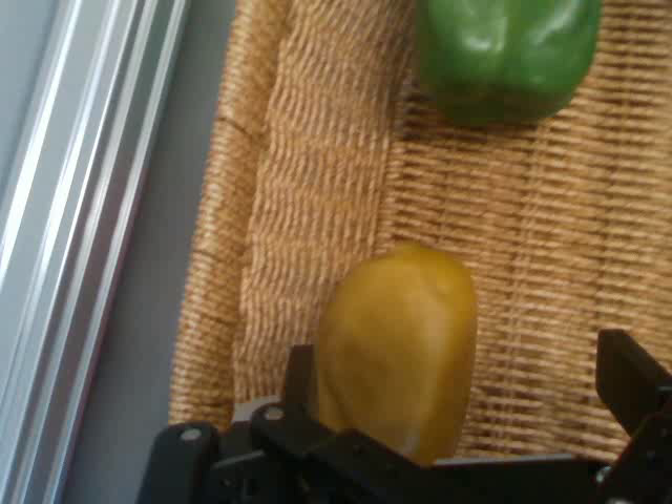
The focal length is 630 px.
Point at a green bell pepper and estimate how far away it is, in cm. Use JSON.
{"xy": [503, 53], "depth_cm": 20.7}
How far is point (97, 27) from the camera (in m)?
0.44
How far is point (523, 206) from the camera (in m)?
0.25
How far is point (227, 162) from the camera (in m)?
0.21
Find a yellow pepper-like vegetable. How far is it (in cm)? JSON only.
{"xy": [400, 345], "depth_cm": 20.5}
